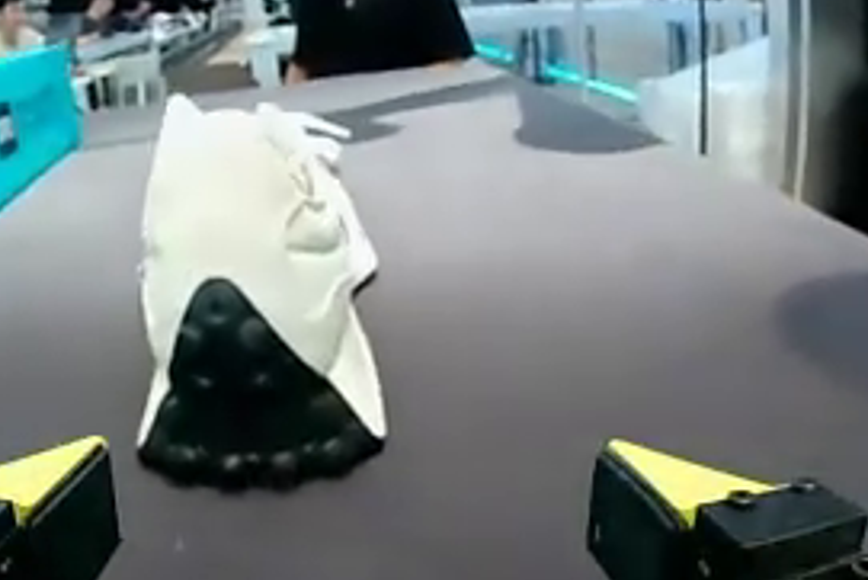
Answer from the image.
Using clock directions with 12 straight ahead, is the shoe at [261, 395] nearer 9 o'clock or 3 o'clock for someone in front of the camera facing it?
3 o'clock
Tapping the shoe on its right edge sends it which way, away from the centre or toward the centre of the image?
away from the centre
